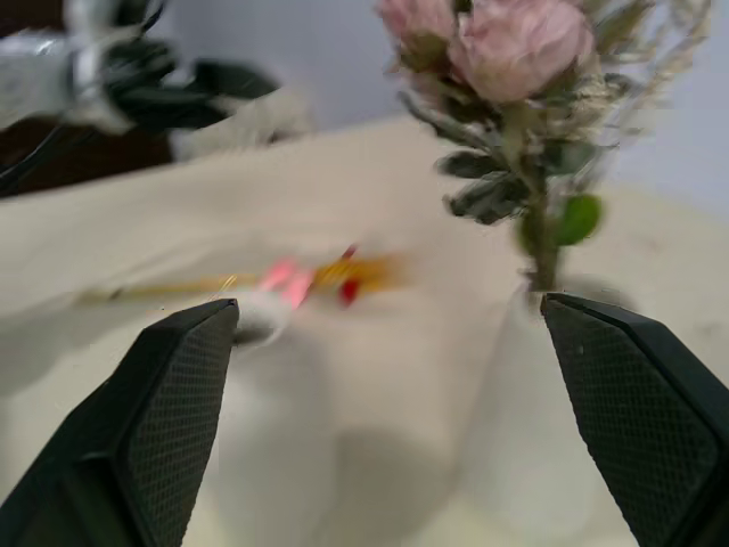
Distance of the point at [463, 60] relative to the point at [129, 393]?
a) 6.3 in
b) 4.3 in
a)
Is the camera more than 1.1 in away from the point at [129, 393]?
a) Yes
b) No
a)
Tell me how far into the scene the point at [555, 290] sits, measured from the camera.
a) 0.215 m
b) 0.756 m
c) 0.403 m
a)
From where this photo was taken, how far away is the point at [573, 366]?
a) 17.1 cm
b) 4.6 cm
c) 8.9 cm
c)
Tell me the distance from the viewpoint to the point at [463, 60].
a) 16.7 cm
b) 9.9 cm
a)
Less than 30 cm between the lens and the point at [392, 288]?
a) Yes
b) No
b)
